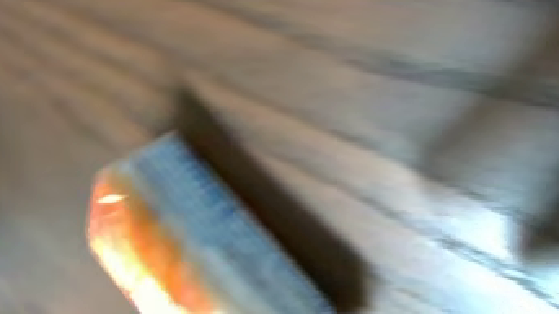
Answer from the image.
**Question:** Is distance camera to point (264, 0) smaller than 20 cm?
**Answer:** yes

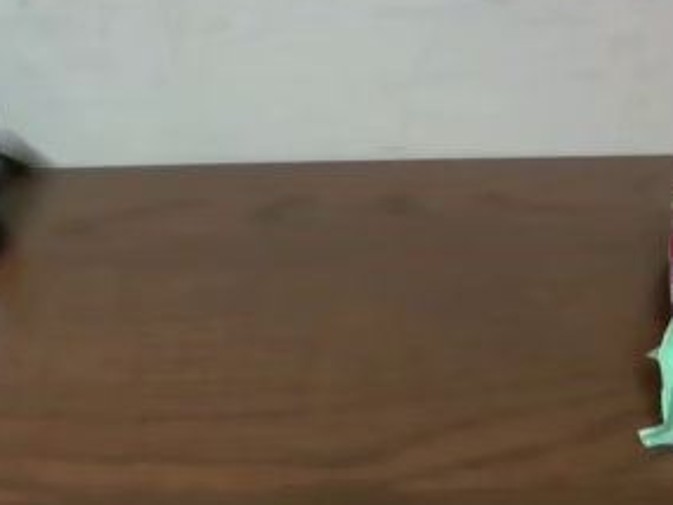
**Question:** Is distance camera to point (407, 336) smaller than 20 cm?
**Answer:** no

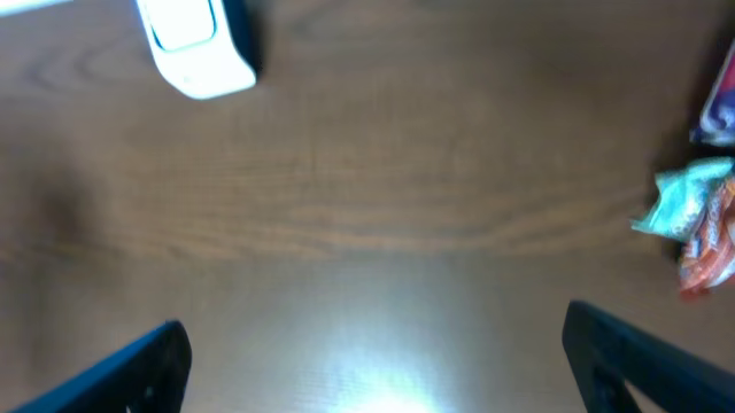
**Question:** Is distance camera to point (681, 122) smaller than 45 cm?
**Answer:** yes

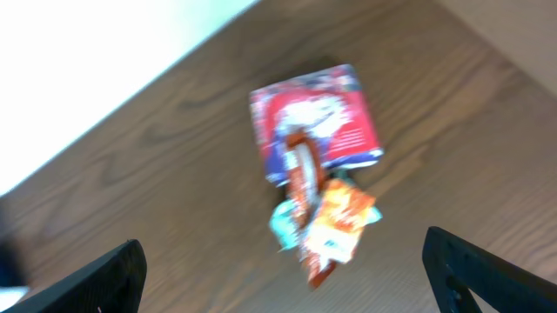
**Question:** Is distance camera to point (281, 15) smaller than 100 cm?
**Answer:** yes

